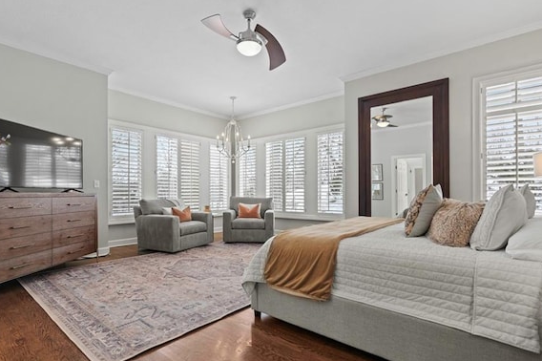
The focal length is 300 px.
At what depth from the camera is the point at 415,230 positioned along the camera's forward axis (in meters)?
2.12

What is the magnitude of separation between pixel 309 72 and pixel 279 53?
1.71 meters

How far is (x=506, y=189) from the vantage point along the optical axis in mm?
1748

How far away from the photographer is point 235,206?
621 cm

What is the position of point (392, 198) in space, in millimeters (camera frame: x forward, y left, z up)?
(4541, -1830, -268)

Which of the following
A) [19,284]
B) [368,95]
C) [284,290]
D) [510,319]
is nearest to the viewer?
[510,319]

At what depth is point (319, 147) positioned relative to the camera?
6191mm

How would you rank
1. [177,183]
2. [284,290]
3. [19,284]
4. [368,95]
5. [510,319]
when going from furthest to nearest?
[177,183]
[368,95]
[19,284]
[284,290]
[510,319]

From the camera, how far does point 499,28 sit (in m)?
3.56

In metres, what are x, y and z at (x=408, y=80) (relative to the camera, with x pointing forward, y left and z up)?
(4.42, -2.01, 1.45)

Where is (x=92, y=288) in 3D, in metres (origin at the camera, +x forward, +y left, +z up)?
(2.94, 1.80, -1.09)

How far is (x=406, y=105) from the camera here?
4.48 meters

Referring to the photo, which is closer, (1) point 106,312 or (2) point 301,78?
(1) point 106,312

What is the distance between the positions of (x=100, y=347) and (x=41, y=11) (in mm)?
3315

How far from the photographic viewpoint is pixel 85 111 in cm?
437

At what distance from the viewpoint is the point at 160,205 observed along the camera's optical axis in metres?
5.25

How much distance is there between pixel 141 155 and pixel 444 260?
5.37 meters

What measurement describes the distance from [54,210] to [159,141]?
2865 millimetres

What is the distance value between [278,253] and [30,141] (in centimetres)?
323

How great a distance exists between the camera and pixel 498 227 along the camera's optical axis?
1.67 metres

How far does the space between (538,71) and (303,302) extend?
3808mm

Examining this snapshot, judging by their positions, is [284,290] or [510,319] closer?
[510,319]

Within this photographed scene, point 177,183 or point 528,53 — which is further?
point 177,183
